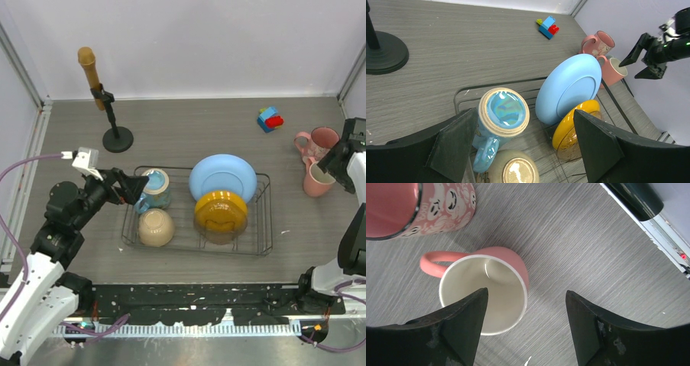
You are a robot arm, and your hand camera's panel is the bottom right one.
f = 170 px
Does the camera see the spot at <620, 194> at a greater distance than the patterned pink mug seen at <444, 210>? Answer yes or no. Yes.
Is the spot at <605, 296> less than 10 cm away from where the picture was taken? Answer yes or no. No.
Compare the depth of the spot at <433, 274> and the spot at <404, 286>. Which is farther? The spot at <404, 286>.
